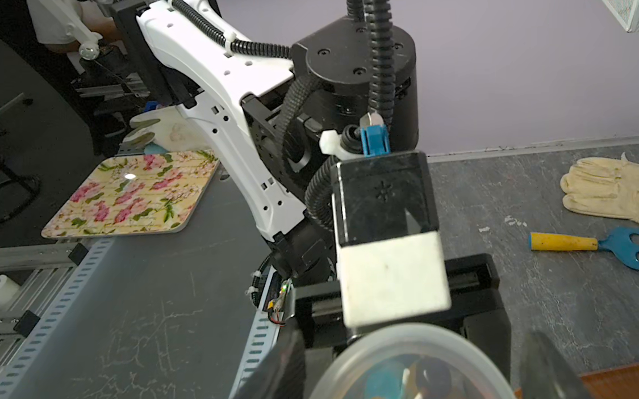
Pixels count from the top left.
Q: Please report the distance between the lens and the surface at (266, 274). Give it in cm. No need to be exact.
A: 69 centimetres
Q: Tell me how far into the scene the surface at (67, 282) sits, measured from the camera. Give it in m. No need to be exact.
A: 0.82 metres
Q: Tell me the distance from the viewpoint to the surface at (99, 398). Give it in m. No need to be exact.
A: 0.65 metres
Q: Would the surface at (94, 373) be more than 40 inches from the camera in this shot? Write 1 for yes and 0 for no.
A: 0
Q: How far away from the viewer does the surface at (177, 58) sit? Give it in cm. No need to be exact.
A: 38 centimetres
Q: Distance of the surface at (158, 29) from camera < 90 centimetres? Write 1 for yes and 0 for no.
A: 1
